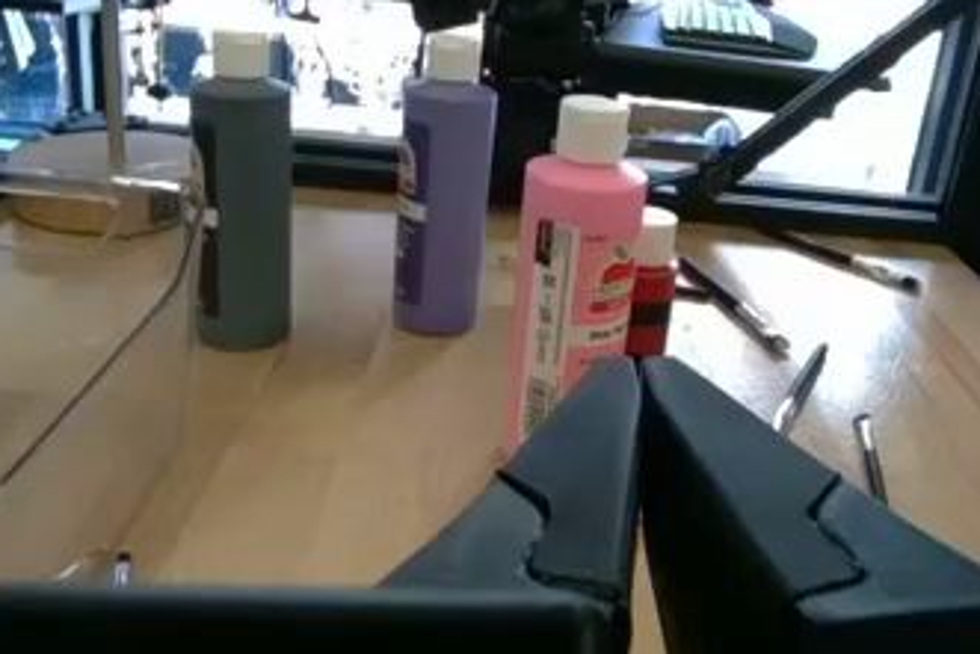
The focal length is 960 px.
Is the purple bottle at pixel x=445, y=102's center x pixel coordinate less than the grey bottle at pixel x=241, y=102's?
no
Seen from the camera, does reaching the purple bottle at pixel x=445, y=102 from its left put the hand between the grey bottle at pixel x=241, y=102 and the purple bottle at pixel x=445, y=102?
yes
